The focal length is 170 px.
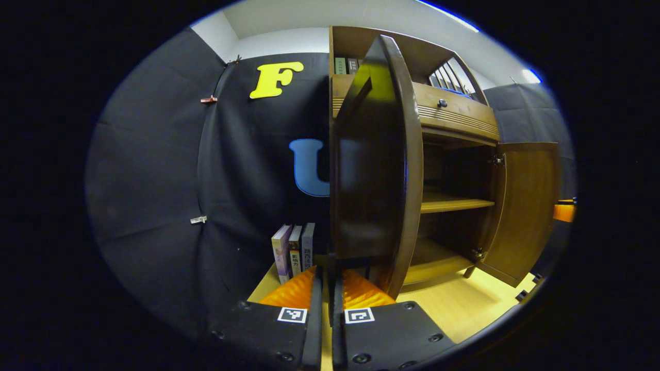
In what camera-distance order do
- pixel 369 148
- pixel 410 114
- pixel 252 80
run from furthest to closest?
pixel 252 80 > pixel 369 148 > pixel 410 114

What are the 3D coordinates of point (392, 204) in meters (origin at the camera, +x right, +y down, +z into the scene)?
(0.030, 0.009, 0.075)

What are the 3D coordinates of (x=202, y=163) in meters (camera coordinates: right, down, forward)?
(-0.228, -0.049, 0.230)

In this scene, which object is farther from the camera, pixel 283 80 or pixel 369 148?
pixel 283 80

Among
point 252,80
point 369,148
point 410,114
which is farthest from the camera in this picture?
point 252,80

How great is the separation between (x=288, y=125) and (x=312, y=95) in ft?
0.255

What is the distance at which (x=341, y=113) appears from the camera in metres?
0.113

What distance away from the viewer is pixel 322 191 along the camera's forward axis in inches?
10.51

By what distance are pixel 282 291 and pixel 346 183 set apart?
0.333 feet

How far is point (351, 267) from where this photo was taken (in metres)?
0.117

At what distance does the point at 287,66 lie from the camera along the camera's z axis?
23.5 cm

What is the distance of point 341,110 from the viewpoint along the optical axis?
11.2 cm

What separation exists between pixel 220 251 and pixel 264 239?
9.7 cm

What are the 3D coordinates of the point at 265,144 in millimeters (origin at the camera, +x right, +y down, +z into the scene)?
(-106, -83, 253)

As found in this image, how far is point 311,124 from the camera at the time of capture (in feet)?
0.833

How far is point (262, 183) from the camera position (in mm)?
262

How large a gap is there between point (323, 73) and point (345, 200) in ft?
0.938

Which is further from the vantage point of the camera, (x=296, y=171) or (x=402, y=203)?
(x=296, y=171)

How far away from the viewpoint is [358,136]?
0.103 m

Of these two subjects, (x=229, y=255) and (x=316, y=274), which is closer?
(x=316, y=274)

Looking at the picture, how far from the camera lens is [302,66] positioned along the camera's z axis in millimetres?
238

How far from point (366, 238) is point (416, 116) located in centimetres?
8.6

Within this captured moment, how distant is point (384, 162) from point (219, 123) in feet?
1.000
